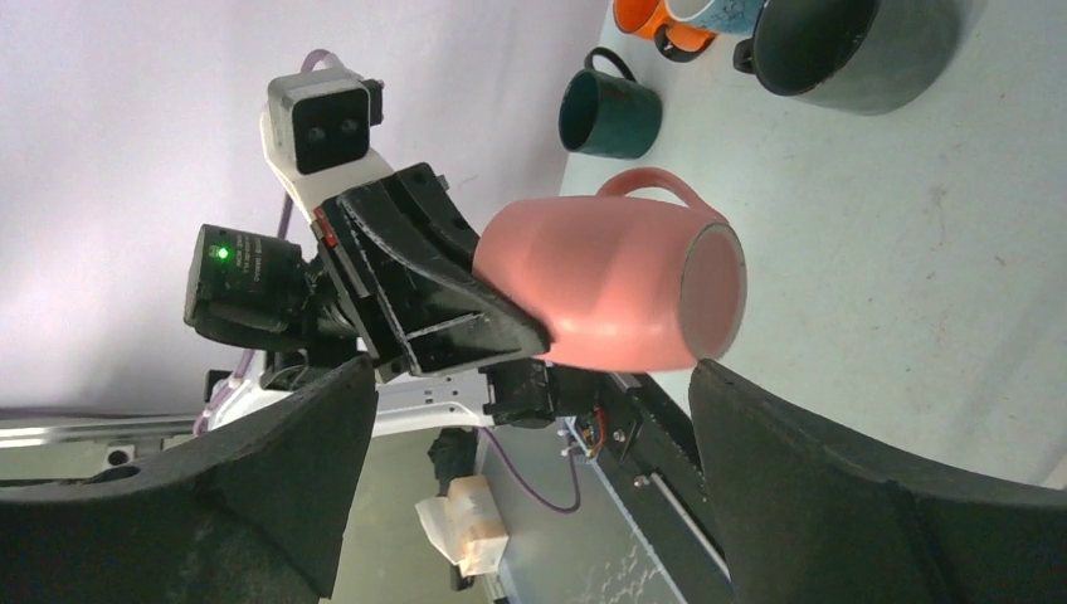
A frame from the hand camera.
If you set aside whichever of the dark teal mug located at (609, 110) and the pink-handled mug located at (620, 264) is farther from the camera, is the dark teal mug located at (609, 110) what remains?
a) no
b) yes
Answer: a
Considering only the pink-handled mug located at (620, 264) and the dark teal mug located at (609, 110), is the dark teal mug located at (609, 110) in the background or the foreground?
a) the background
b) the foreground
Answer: a
